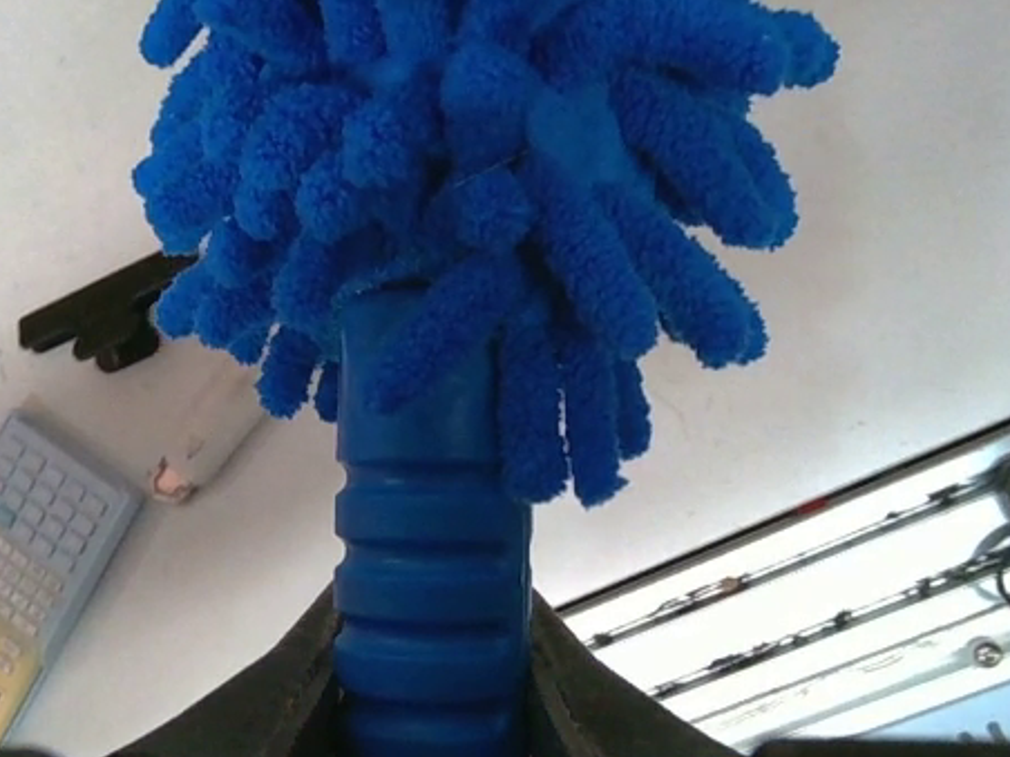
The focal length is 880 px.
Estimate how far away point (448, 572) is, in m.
0.108
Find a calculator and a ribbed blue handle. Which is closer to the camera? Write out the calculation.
Calculator: at (34, 530), depth ~ 41.9 cm
Ribbed blue handle: at (432, 575), depth ~ 10.7 cm
Depths: 10.7 < 41.9
Closer: ribbed blue handle
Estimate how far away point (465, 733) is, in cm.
10.6
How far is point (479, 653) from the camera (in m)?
0.108
